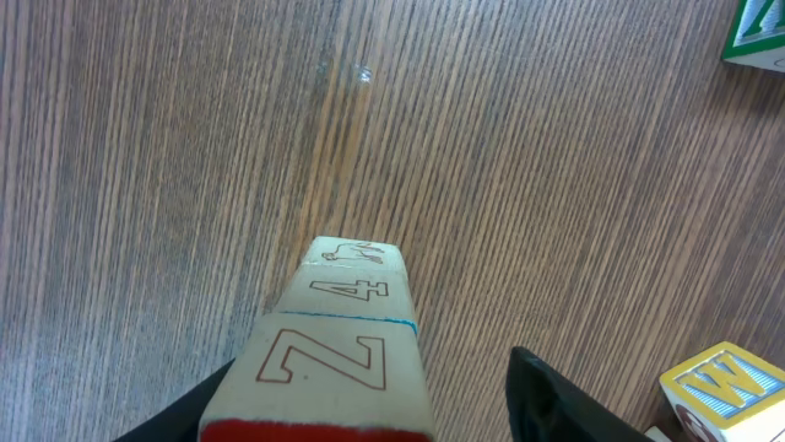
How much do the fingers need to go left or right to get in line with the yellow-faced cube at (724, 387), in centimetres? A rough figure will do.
12 centimetres to the right.

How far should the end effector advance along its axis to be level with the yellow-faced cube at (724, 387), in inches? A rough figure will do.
~1 inch.

